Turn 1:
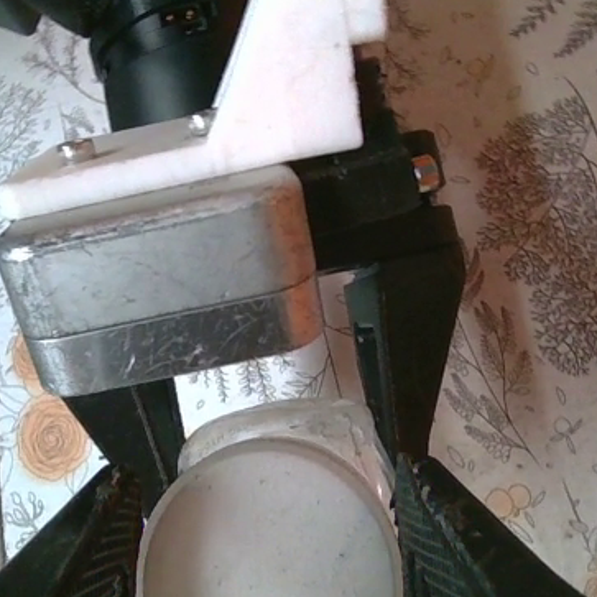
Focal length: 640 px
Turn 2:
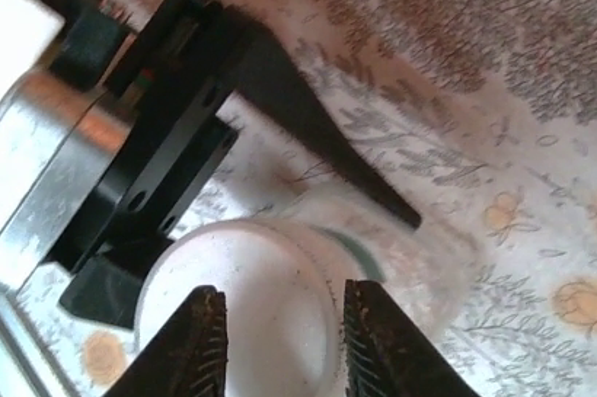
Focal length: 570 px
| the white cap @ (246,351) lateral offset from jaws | Left by 7 millimetres |
